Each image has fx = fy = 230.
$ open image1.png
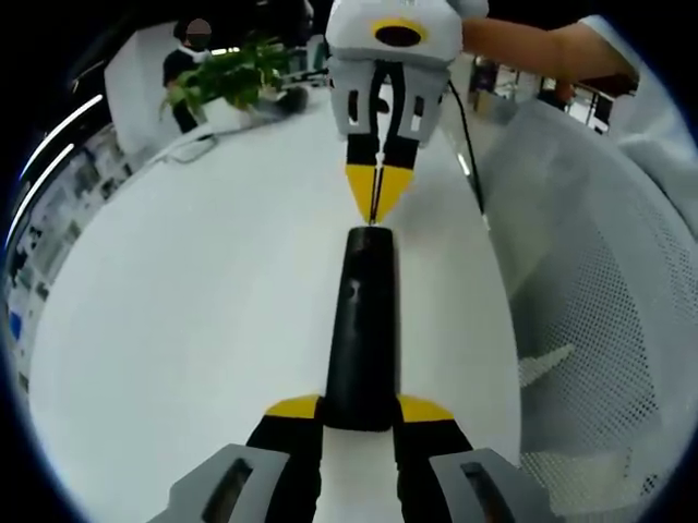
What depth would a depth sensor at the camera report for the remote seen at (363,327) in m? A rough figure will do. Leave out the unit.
0.14

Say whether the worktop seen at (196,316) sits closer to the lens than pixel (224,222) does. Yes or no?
Yes.

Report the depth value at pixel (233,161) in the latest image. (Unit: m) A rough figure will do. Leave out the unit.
0.35

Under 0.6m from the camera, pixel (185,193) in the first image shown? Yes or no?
Yes.

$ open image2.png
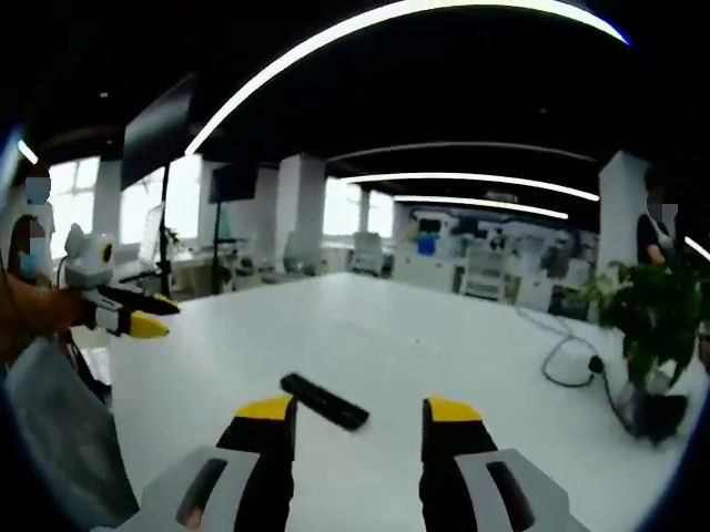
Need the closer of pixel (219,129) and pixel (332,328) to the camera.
pixel (332,328)

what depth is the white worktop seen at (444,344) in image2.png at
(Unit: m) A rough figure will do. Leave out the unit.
0.52

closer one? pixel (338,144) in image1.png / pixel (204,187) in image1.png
pixel (204,187) in image1.png

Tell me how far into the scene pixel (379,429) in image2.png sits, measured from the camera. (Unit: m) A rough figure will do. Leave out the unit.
0.27

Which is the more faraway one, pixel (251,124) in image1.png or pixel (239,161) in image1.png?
pixel (251,124) in image1.png

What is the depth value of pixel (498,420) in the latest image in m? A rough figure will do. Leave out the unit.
0.27

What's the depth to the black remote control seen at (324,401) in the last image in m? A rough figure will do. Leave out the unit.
0.30

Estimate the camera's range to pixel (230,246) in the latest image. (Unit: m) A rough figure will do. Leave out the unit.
2.09

